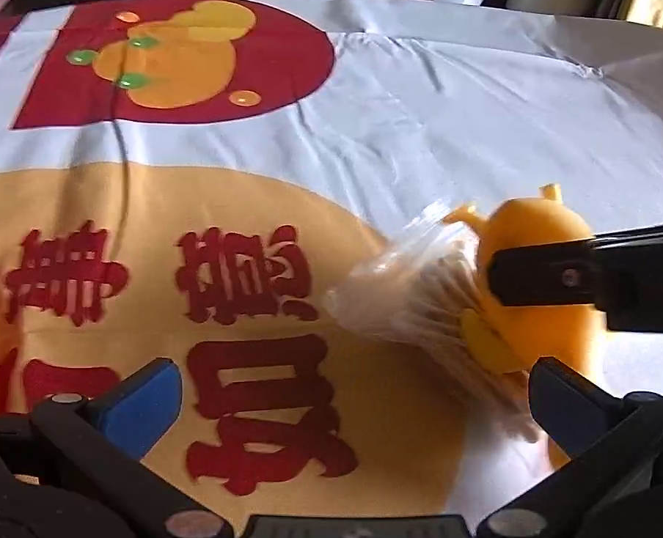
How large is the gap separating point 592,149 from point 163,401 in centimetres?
34.3

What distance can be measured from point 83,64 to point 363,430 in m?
0.298

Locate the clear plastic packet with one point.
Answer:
[413,300]

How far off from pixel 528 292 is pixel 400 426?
67mm

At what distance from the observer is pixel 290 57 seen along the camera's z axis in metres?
0.370

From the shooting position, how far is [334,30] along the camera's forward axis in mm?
418

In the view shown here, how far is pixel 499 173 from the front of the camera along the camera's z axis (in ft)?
1.026

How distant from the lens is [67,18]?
14.74 inches

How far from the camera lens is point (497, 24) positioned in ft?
1.647

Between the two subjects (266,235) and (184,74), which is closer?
(266,235)

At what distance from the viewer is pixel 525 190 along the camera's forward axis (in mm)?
306

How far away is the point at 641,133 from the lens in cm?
39.7

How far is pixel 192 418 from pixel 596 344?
135 mm

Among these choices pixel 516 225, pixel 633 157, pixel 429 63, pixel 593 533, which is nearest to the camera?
pixel 593 533

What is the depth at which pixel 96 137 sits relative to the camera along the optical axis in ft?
0.901

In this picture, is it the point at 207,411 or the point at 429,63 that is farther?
the point at 429,63

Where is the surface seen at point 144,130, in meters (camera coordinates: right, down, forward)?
(-0.104, -0.075, 0.286)

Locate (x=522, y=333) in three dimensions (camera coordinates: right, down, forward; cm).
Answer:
(6.2, 2.1, 17.0)
